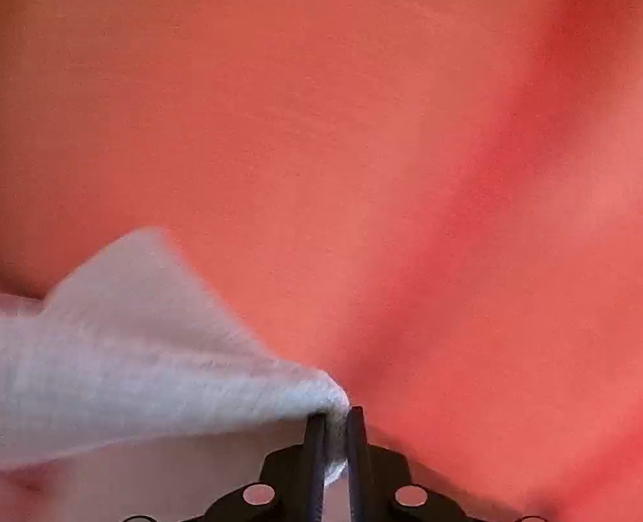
Question: Tell me how far into the scene point (x=444, y=374) sits, measured from the camera. (in inches)
Answer: 11.4

Question: Find the distance between point (x=530, y=150) and the camera. (in inches)
Answer: 8.6

Question: What depth would a depth sensor at the camera report for point (x=546, y=267)? (in inches)
Answer: 9.6

Question: Estimate the camera's range to point (x=417, y=461). (in inches)
Answer: 13.4

Question: Tell me the distance from the viewpoint to point (x=44, y=156). (in inches)
Answer: 9.4

Question: distance camera point (x=273, y=186)
(in inches)
Answer: 9.3

Question: Please report the distance between the lens and point (x=165, y=465). (in inches)
Answer: 9.4

Question: Now find how far point (x=273, y=186) is from point (x=530, y=150). (in inches)
Answer: 6.3

